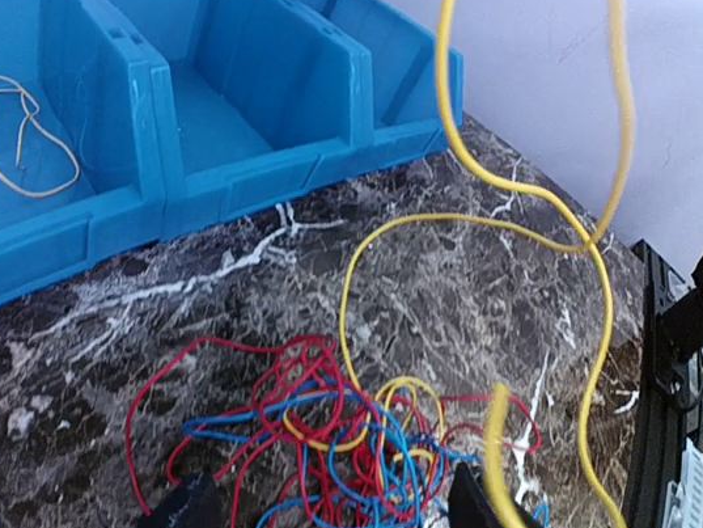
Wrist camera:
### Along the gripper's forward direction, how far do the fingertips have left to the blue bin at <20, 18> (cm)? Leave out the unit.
24.5

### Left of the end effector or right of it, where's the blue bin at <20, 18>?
left

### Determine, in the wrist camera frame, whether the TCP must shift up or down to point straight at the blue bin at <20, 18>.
up

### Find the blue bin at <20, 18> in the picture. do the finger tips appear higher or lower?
lower

